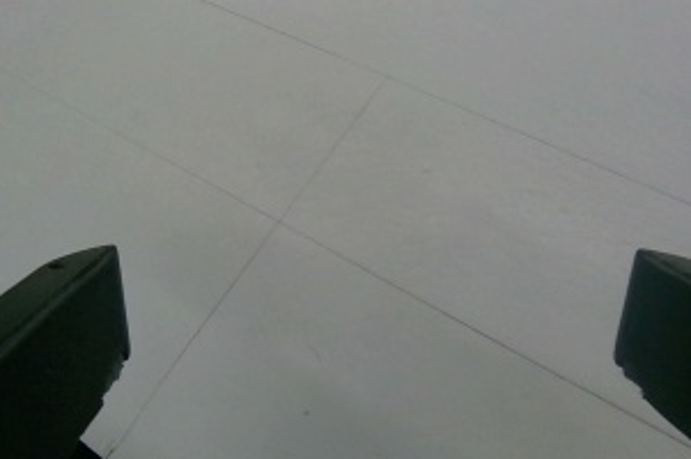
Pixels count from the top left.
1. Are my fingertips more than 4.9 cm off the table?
Yes.
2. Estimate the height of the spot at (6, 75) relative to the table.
Around 0.0 cm.
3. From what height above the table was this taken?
Around 18.7 cm.
